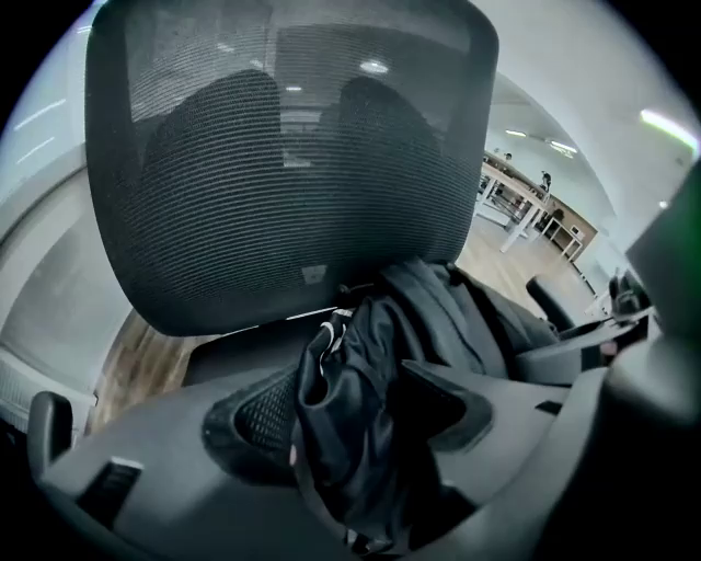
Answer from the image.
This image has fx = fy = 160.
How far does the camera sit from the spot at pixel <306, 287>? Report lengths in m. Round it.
0.19 m
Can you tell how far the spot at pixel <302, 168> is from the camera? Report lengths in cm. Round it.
12 cm
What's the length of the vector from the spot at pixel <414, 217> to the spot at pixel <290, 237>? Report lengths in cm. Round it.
14 cm
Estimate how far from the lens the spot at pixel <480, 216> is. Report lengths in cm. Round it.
217 cm
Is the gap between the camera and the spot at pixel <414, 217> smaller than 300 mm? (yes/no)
yes
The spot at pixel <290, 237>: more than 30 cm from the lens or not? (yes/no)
no
